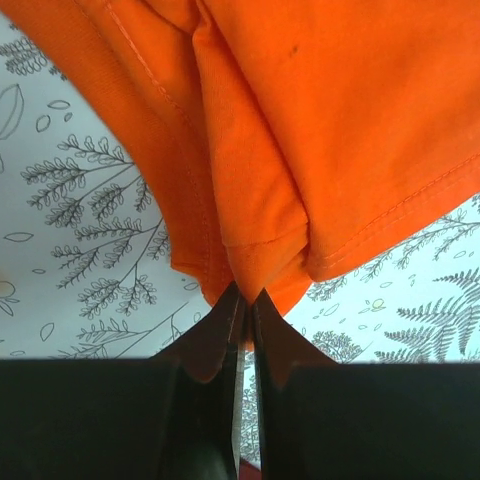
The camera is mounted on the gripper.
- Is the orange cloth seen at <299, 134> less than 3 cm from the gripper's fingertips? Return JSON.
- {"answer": false}
